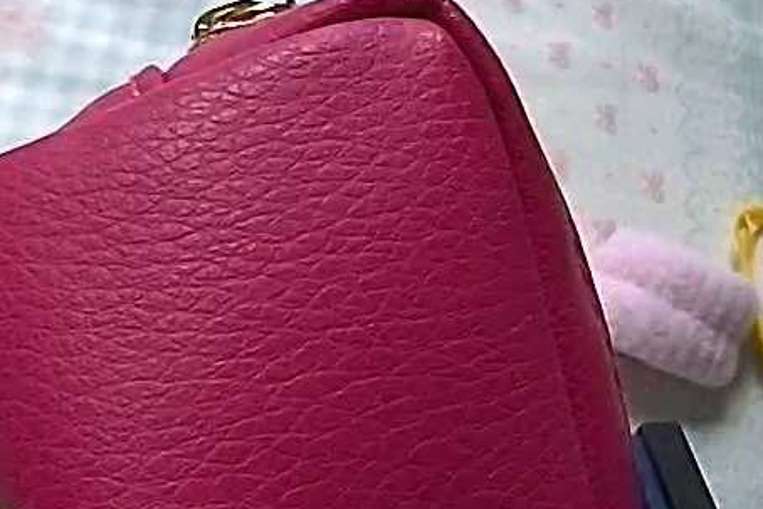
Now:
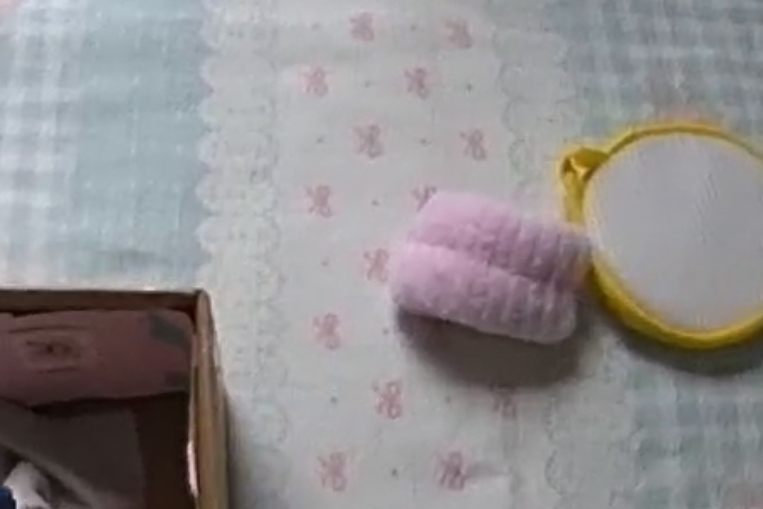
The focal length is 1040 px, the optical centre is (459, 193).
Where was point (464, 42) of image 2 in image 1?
[652, 87]
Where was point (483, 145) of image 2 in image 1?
[662, 188]
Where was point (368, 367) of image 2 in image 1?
hidden
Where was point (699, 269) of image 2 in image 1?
out of view
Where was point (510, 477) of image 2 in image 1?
hidden
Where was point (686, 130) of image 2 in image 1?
out of view
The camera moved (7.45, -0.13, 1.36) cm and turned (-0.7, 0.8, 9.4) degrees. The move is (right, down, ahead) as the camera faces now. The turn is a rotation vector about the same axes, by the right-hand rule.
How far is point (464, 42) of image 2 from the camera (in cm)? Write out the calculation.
In image 1: (652, 87)
Lens distortion: small
Corrected for the turn = (652, 87) rotated by (0.7, -0.8, -9.4) degrees = (616, 46)
Parallax in x = 616 − 464 = 152 px
Pixels from centre = 616 − 459 = 157 px
Depth = (focal length × move right − pixels from centre × move ahead) ÷ parallax = (1040 × 7.45 − 157 × 1.36) ÷ 152 = (7748 − 213.52) ÷ 152 = 7534.48 ÷ 152 = 49.6 cm
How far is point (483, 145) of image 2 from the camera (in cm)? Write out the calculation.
In image 1: (662, 188)
Lens distortion: small
Corrected for the turn = (662, 188) rotated by (0.7, -0.8, -9.4) degrees = (643, 144)
Parallax in x = 643 − 483 = 160 px
Pixels from centre = 643 − 459 = 184 px
Depth = (focal length × move right − pixels from centre × move ahead) ÷ parallax = (1040 × 7.45 − 184 × 1.36) ÷ 160 = (7748 − 250.24) ÷ 160 = 7497.76 ÷ 160 = 46.9 cm
